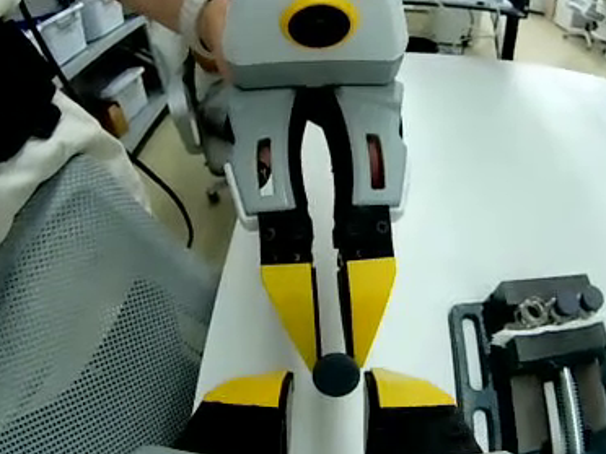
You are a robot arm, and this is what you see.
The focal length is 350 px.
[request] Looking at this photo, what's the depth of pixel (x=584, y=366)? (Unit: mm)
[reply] 167 mm
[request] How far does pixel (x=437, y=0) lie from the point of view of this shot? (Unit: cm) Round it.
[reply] 52 cm
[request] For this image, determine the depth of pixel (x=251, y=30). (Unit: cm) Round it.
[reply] 11 cm
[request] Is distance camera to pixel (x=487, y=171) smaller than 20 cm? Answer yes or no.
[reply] no
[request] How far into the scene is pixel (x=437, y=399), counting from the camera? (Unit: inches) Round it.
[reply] 3 in
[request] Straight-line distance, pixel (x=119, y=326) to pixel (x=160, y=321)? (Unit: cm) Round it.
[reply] 4 cm
